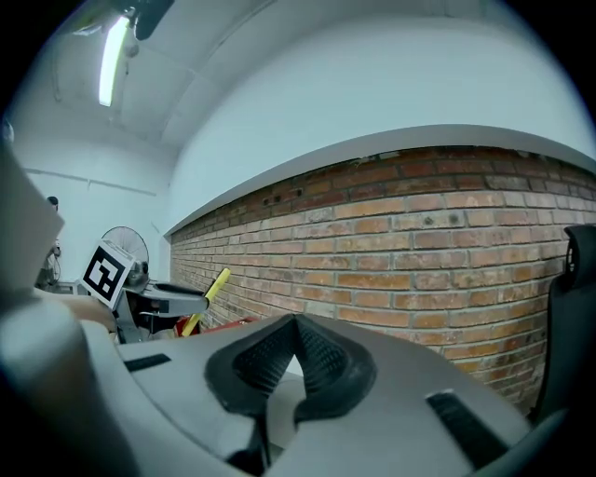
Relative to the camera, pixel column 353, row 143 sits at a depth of 0.338 m.
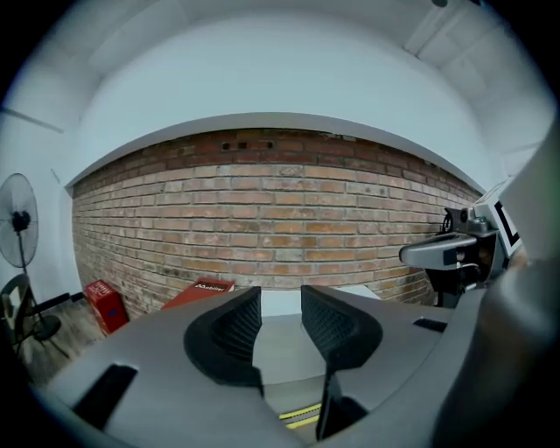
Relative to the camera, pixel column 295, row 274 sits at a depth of 0.518 m.
